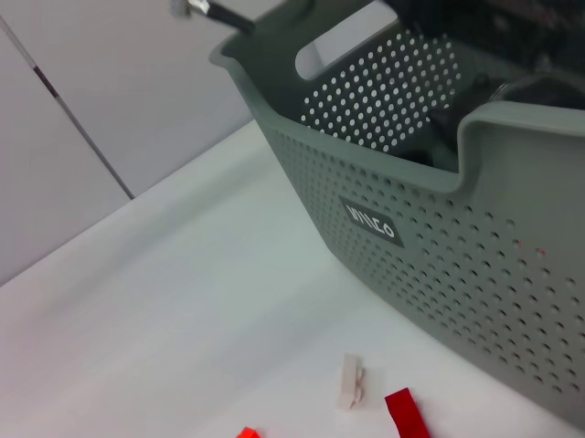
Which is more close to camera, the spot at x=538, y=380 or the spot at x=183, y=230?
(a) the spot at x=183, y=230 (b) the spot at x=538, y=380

(b) the spot at x=538, y=380

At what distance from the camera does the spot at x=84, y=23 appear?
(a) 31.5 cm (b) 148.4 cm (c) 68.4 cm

(c) 68.4 cm

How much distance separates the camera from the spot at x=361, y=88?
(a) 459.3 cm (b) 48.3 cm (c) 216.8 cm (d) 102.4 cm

(b) 48.3 cm

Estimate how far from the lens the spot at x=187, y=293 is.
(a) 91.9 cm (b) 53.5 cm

(b) 53.5 cm

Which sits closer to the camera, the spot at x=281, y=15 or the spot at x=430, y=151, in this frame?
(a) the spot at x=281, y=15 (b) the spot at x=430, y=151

(a) the spot at x=281, y=15

